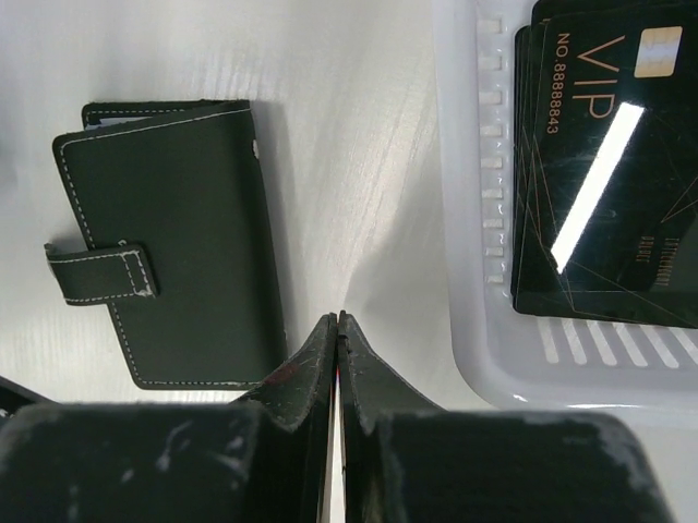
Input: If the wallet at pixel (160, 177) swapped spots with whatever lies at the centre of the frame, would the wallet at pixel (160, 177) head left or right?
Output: Right.
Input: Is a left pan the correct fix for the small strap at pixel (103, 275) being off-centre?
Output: Yes.
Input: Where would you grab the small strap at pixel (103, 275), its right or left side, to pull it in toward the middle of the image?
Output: Right.
